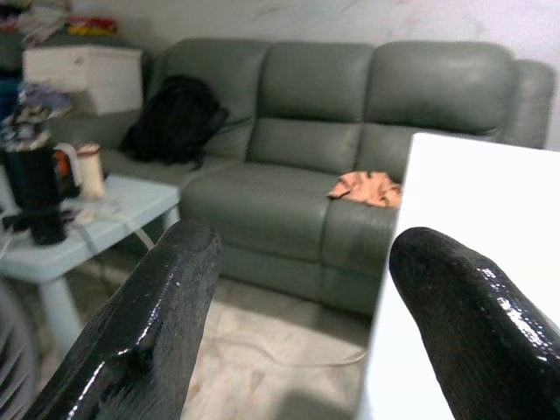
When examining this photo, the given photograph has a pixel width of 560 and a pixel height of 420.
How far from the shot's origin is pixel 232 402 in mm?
973

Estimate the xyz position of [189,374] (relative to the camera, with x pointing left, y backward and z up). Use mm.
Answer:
(20, -78, -37)

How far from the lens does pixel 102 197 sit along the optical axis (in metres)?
1.070

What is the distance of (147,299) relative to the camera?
0.063m

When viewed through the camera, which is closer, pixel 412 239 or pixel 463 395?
pixel 463 395

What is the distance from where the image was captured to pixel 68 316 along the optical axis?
0.873 metres

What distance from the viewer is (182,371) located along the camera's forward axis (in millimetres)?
72

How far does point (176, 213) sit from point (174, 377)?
1.159 m

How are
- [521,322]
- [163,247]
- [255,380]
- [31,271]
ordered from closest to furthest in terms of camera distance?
[521,322] < [163,247] < [31,271] < [255,380]

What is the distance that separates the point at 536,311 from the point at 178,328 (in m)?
0.065

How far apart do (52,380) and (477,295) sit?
7.4cm

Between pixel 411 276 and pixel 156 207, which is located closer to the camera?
pixel 411 276

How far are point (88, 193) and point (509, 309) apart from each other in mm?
1149

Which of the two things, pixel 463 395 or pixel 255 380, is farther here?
pixel 255 380

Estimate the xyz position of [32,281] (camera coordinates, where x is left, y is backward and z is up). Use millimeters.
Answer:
(573, -815, -172)

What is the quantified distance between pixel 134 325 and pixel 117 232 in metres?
0.977

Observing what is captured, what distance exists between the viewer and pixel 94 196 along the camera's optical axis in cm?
104.7

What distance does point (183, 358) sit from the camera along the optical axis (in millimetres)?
72

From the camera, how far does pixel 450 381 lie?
0.074 meters

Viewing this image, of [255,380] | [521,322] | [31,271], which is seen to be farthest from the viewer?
[255,380]

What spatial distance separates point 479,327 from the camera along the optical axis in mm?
65

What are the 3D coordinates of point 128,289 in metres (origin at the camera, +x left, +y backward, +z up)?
(0.029, -0.067, -0.016)

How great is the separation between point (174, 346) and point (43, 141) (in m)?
0.969
